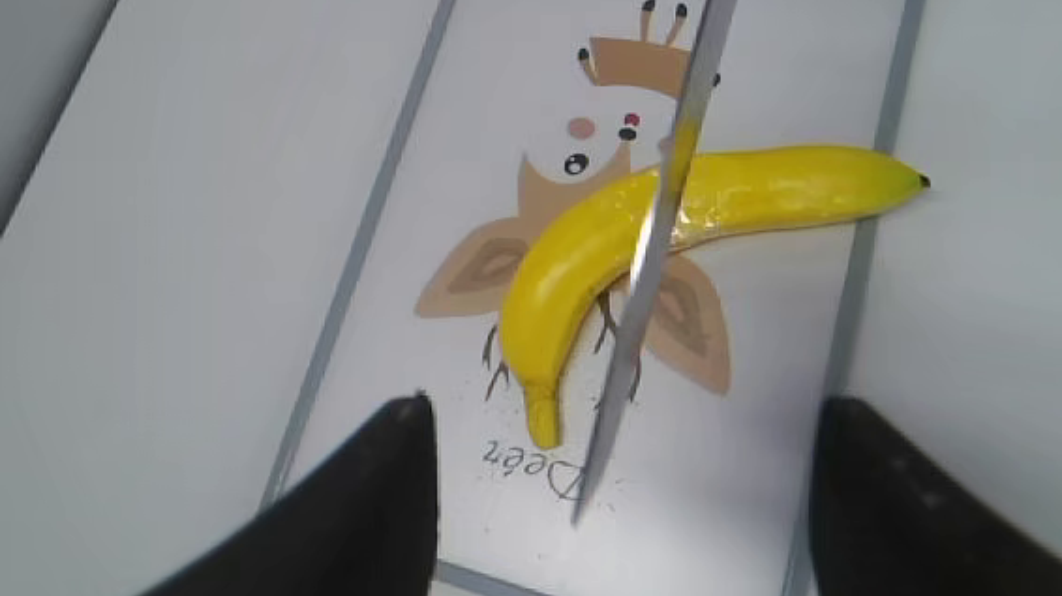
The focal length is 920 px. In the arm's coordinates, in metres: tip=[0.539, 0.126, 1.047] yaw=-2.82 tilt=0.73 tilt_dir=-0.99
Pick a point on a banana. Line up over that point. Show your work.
Banana: at (740, 193)
Going straight down, the gripper lands at: (755, 531)
Offset right in the picture ≈ 0.002 m
Offset up in the picture ≈ 0.128 m
Picture right, in the arm's axes = (cos(yaw), sin(yaw)) = (cos(-2.82), sin(-2.82)) = (-0.949, -0.316)
Picture up, in the arm's axes = (-sin(yaw), cos(yaw)) = (0.316, -0.949)
Move = offset right × picture right + offset up × picture up = 0.002 × (-0.949, -0.316) + 0.128 × (0.316, -0.949) = (0.039, -0.122) m
New position = tip + move = (0.539, 0.126) + (0.039, -0.122) = (0.578, 0.004) m
Distance to move = √(0.039² + (-0.122)²) = 0.128 m
Lined up to begin with (within 0.02 m)? 0.128 ≥ 0.02, so no
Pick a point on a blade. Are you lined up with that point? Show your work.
Blade: at (631, 321)
Going straight down, the gripper lands at: (755, 531)
Offset right in the picture ≈ -0.048 m
Offset up in the picture ≈ 0.083 m
Picture right, in the arm's axes = (cos(yaw), sin(yaw)) = (cos(-2.82), sin(-2.82)) = (-0.949, -0.316)
Picture up, in the arm's axes = (-sin(yaw), cos(yaw)) = (0.316, -0.949)
Move = offset right × picture right + offset up × picture up = -0.048 × (-0.949, -0.316) + 0.083 × (0.316, -0.949) = (0.072, -0.064) m
New position = tip + move = (0.539, 0.126) + (0.072, -0.064) = (0.611, 0.062) m
Distance to move = √(0.072² + (-0.064)²) = 0.096 m
Lined up (within 0.02 m)? 0.096 ≥ 0.02, so no
